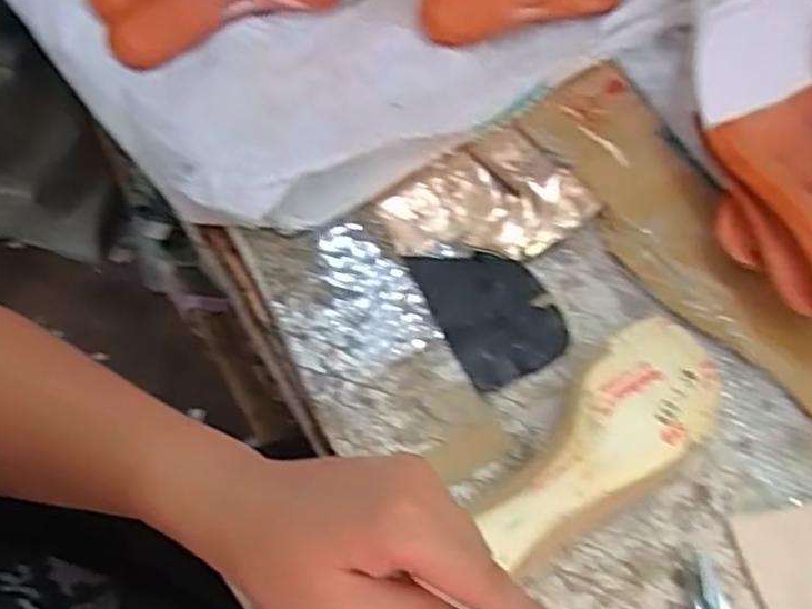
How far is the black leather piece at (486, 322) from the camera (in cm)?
52.6
